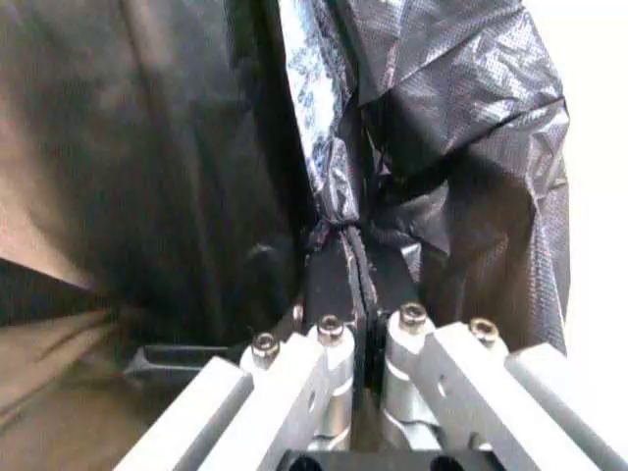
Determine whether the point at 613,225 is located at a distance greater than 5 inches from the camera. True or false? true
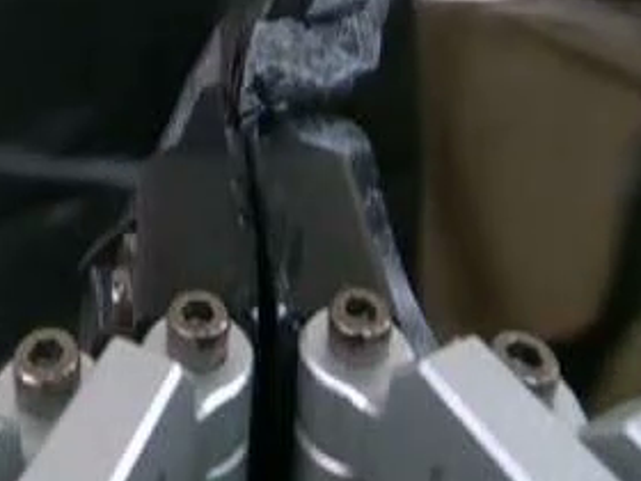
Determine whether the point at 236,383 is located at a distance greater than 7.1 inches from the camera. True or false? false
